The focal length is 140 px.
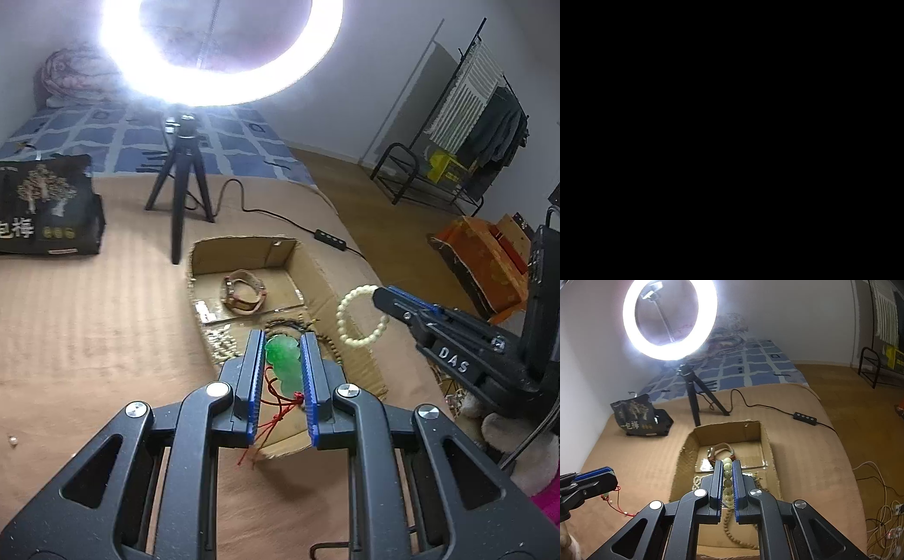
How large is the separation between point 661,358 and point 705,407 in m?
0.234

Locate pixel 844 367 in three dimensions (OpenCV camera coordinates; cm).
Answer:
(142.4, -68.2, 132.1)

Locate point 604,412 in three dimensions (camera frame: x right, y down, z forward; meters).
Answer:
(-0.686, -0.055, 0.551)

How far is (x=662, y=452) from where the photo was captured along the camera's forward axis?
37.0 cm

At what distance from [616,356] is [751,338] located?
124.4 centimetres

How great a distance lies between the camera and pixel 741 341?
3.110 ft

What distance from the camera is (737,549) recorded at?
0.524ft

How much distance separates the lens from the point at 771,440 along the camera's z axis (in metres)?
0.339

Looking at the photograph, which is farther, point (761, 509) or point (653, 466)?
point (653, 466)

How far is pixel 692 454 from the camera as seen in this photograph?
30.9 cm

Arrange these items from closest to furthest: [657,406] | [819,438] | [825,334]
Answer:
[819,438]
[657,406]
[825,334]

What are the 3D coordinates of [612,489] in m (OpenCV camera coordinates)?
(-0.113, 0.064, 0.089)

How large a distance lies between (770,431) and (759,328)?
4.357 ft

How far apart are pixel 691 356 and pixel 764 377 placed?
0.688m

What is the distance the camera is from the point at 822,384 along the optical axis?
1081 millimetres

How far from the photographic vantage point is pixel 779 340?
131.9 centimetres

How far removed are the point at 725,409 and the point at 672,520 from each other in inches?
15.25

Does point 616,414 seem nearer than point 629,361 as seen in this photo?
Yes

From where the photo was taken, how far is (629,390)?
29.57 inches

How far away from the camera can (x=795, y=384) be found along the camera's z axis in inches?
20.24

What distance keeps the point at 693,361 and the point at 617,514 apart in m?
1.066

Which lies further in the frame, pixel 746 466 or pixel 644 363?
pixel 644 363

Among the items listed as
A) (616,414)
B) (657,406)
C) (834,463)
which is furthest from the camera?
(657,406)
